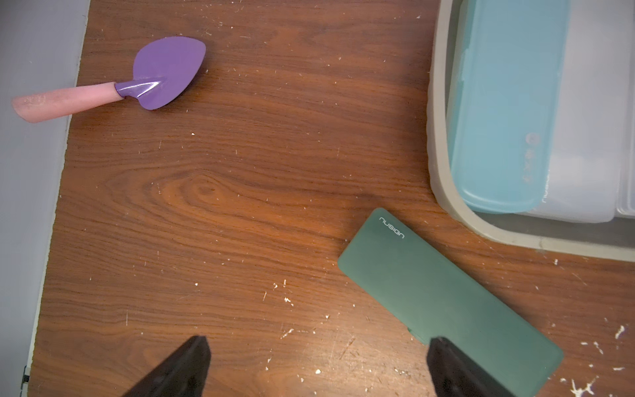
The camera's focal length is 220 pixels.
the dark green case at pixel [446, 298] offset from fingertips along pointing direction (millimetres) = 82
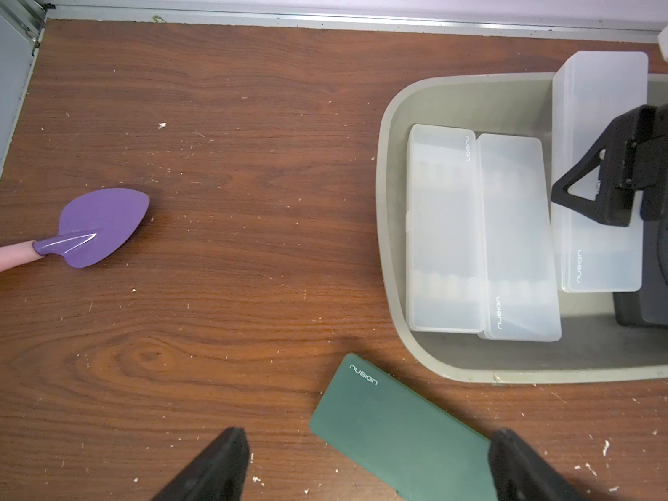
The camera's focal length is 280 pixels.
the black case at pixel [660, 287] offset from fingertips along pointing direction (millimetres) = 166
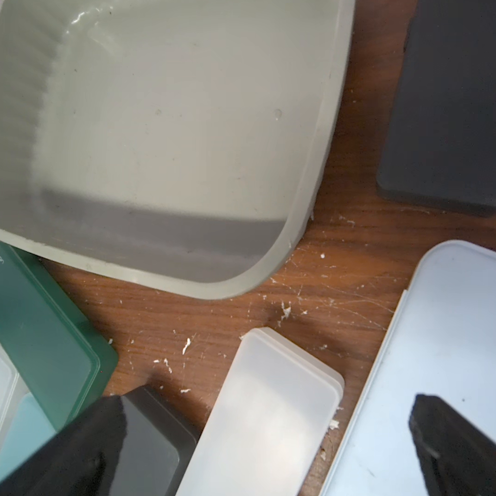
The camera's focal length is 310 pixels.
the pale blue case at pixel [493, 367] offset from fingertips along pointing direction (millimetres) = 44
